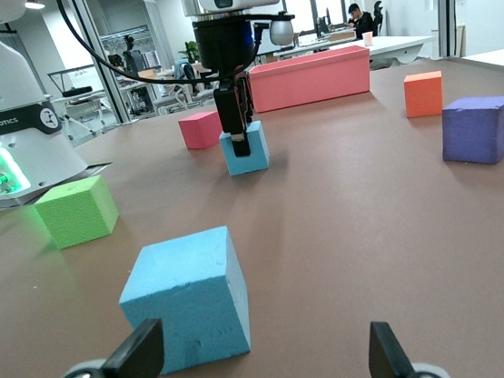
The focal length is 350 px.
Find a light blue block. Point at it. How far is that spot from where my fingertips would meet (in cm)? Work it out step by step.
Where the fingertips would meet: pixel (269, 328), depth: about 16.4 cm
Light blue block: pixel (186, 283), depth: about 19.2 cm
Forward = object depth - fingertip depth = 19.2 - 16.4 = 2.8 cm
Right of the fingertips: about -4.7 cm
Down from the fingertips: about -1.5 cm
Straight-line distance = sqrt(forward^2 + right^2 + down^2) = sqrt(2.8^2 + (-4.7)^2 + (-1.5)^2) = 5.7 cm
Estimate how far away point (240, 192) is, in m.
0.457
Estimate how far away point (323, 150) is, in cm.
54.5
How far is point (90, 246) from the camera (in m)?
0.398
